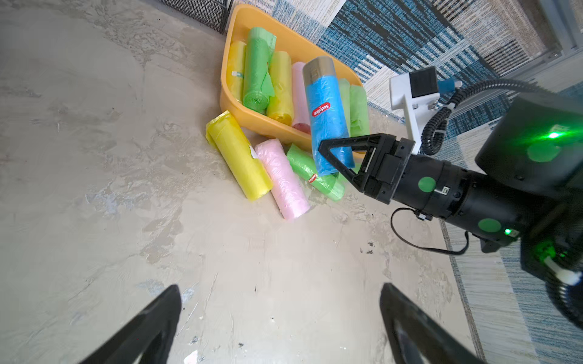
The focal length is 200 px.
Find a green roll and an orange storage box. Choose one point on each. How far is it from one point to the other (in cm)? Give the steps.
Green roll: pixel (325, 186), depth: about 40.2 cm
Orange storage box: pixel (297, 40), depth: about 45.3 cm
Offset across the image: about 30.6 cm
Depth offset = 45.3 - 40.2 = 5.1 cm
Distance = sqrt(offset across the image^2 + depth offset^2) = sqrt(30.6^2 + 5.1^2) = 31.0 cm
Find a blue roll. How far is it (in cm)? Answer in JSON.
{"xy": [329, 119], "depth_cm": 28.5}
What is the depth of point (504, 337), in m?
0.54
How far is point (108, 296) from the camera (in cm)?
22.9
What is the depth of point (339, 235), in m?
0.42
